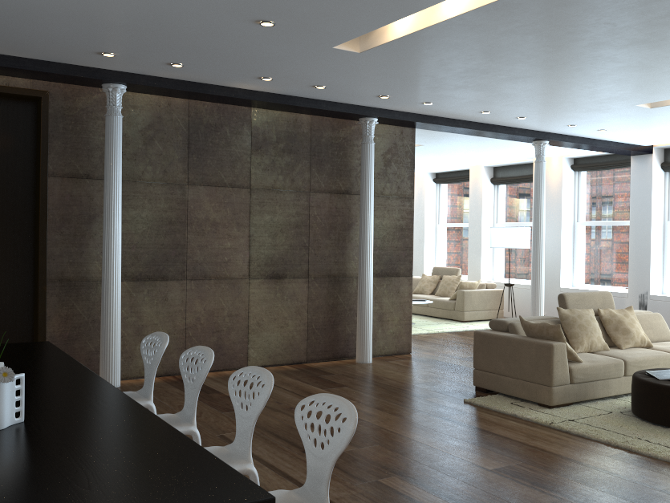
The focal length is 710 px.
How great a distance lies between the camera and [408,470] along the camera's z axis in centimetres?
450

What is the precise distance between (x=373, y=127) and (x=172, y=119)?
2.36m

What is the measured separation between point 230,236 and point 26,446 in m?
5.42

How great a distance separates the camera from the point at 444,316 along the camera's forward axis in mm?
13032

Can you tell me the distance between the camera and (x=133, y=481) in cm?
211

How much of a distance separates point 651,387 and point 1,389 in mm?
4818

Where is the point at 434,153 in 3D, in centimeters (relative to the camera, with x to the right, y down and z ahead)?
(175, -172, 1243)

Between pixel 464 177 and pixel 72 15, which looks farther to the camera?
pixel 464 177

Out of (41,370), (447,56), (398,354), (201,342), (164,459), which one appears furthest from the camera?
(398,354)

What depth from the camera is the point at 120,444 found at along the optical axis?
2.48 metres

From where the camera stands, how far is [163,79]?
694 cm

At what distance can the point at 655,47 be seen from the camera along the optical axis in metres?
5.48

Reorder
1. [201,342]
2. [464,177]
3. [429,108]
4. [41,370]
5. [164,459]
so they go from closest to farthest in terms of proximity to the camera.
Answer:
[164,459] < [41,370] < [201,342] < [429,108] < [464,177]

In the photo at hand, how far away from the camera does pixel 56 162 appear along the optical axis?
6.86 meters

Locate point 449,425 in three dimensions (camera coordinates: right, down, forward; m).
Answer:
(0.91, 1.37, 5.60)

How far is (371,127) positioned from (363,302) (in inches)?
81.8

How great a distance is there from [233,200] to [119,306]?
5.62 feet

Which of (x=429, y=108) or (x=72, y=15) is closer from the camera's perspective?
(x=72, y=15)

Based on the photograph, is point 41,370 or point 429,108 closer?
point 41,370

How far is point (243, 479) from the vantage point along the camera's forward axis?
2136 mm

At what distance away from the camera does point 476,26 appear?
5.06m

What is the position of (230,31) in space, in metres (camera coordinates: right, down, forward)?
(-0.78, -1.65, 5.34)

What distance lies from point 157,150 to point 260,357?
2524mm
